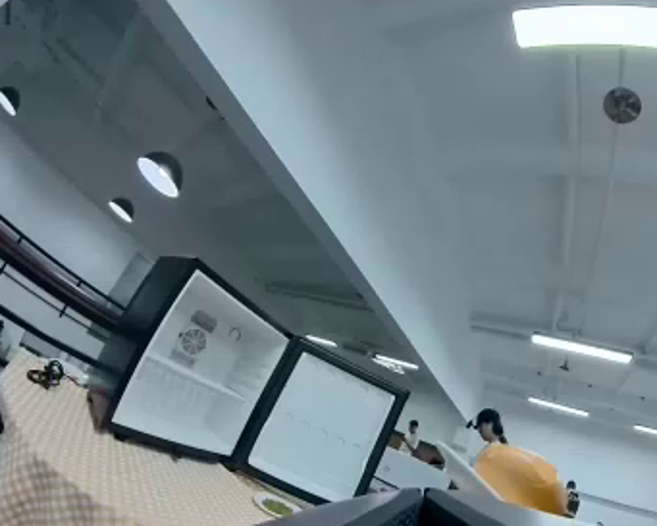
Distance, the point at column 598, row 108 to the point at column 480, row 216 (cm)?
They're about 164 centimeters apart.
How much distance lies between the point at column 654, row 322 and the point at column 336, row 193, point to point (cm)?
Best guess: 415 centimeters.
Tell me the distance from the camera to the point at column 598, row 108. Use cm.
That's 163 centimeters.
Estimate the distance between the camera and the point at column 654, row 322. Use cm.
Roughly 220 centimeters.
